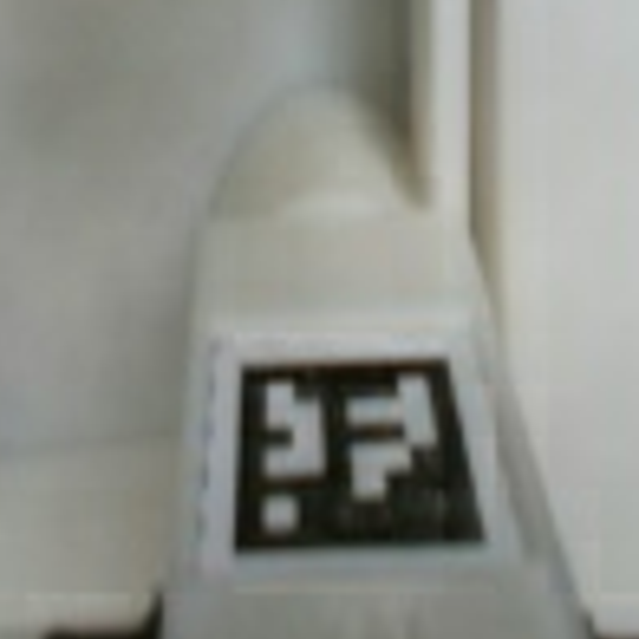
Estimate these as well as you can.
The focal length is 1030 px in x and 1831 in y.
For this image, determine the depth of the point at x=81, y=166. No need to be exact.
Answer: 14 cm
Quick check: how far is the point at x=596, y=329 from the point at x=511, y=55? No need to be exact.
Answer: 2 cm
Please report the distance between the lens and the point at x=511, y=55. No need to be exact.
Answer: 12 cm
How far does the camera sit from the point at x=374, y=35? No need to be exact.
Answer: 14 cm
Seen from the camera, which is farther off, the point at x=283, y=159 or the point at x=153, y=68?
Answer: The point at x=153, y=68
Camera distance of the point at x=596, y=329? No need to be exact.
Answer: 12 cm
